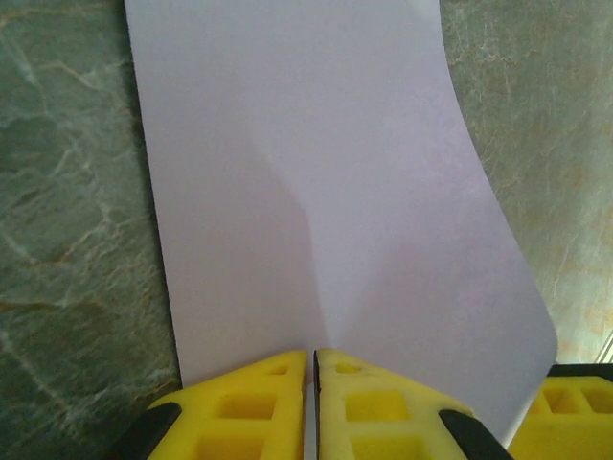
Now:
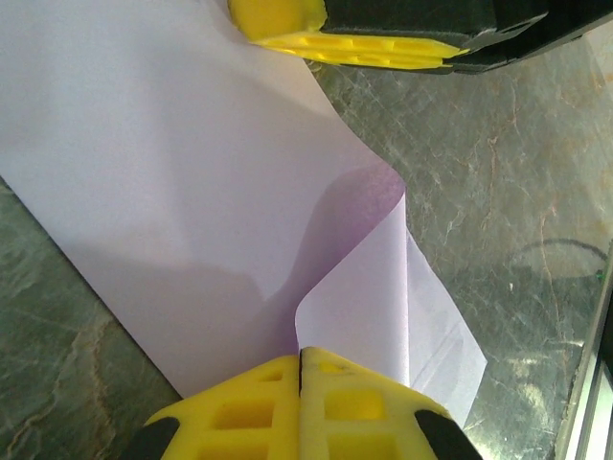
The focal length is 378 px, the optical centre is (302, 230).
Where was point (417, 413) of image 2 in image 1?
on the gripper
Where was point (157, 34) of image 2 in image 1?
[343, 214]
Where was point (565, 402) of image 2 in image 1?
out of view
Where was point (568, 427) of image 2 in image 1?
out of view
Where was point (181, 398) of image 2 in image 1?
on the gripper
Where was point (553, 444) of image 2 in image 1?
out of view
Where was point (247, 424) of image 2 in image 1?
on the gripper
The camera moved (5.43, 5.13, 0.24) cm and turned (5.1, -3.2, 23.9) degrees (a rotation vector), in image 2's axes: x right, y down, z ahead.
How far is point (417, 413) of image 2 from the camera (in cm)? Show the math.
Same point in image 1: it moves with the camera, so can't triangulate
Depth ≈ 6.2 cm
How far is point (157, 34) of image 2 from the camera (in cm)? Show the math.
Same point in image 1: (343, 214)
Lens distortion: small
Without the rotation = (343, 214) rotated by (-5.1, 3.2, -23.9) degrees = (361, 227)
Shift in x = 361 - 157 = 204 px
Pixels from centre = 361 - 302 = 59 px
Depth = (focal length × move right - pixels from centre × move ahead) / shift = (378 × 5.43 - 59 × 0.24) / 204 = (2052.54 - 14.16) / 204 = 2038.38 / 204 = 10.0 cm
